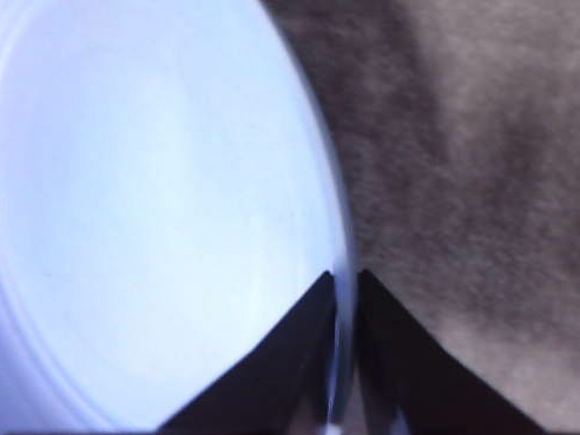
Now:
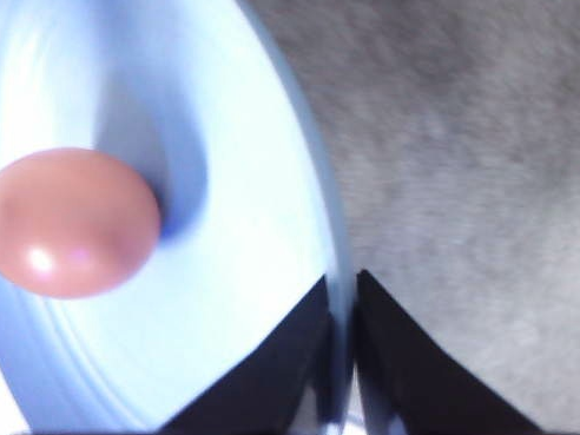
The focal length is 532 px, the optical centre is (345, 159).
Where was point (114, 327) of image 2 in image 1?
out of view
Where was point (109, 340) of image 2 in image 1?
out of view
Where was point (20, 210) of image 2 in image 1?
out of view
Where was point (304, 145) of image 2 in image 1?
moved
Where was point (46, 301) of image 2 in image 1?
out of view
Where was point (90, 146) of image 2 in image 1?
out of view
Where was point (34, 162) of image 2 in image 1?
out of view
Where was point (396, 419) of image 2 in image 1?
on the gripper
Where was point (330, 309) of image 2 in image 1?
on the gripper
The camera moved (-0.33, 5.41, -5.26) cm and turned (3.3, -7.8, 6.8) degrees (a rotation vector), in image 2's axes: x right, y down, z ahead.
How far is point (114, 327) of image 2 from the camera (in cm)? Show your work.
Same point in image 1: out of view, so can't triangulate
Depth ≈ 19.3 cm
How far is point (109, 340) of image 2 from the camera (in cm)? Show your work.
Same point in image 1: out of view, so can't triangulate
Depth ≈ 19.5 cm
